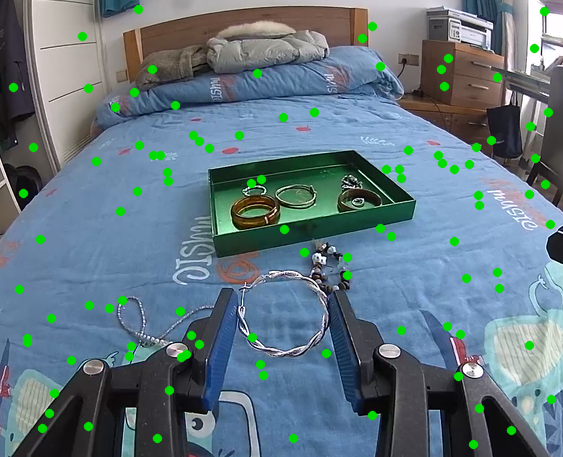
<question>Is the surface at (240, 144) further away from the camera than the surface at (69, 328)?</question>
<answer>yes</answer>
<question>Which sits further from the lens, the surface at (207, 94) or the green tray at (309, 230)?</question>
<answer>the surface at (207, 94)</answer>
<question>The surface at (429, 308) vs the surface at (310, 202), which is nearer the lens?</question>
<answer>the surface at (429, 308)</answer>
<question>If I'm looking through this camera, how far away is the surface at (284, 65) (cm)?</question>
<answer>120.8 centimeters</answer>
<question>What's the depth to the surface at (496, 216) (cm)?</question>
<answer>40.8 centimeters</answer>
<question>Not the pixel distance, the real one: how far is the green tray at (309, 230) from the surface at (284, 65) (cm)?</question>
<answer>113.9 centimeters</answer>
